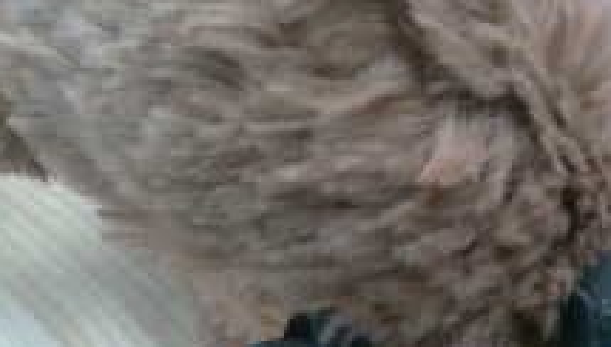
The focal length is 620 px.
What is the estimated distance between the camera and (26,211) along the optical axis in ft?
0.96

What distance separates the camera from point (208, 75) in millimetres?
75

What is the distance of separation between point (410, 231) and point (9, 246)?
0.24 meters

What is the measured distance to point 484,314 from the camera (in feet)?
0.25

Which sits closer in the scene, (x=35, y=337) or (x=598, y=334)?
(x=598, y=334)

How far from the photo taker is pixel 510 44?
70mm

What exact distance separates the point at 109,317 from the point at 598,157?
0.630 feet

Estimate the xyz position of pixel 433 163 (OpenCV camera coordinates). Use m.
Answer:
(0.014, -0.001, 0.067)

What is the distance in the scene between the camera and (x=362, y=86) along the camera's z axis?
0.229ft

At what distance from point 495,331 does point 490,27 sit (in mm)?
38

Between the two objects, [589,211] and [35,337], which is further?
[35,337]

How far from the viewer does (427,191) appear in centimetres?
6.8

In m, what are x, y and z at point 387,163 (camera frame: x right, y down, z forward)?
(0.009, -0.001, 0.068)

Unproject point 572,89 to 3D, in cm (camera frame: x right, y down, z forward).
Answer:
(3.4, -1.1, 7.5)

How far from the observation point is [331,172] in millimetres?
69

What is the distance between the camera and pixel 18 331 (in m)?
0.23

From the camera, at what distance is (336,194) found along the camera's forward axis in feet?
0.23

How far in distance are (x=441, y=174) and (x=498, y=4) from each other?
21 mm

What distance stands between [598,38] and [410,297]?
4.1 centimetres
